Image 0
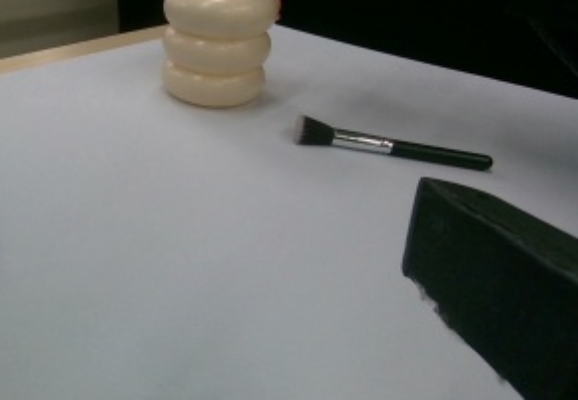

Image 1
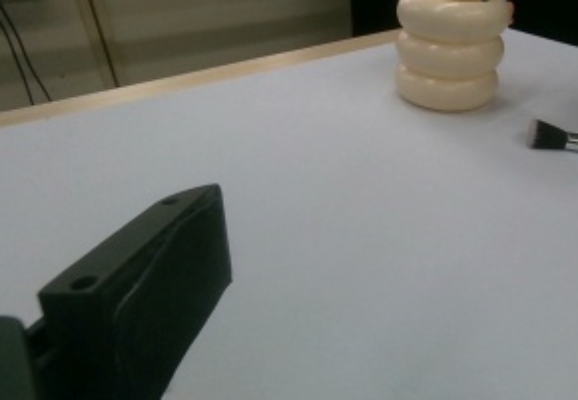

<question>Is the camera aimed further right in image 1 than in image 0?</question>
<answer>no</answer>
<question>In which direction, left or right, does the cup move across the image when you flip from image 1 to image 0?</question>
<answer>left</answer>
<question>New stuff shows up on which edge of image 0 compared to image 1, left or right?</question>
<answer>right</answer>
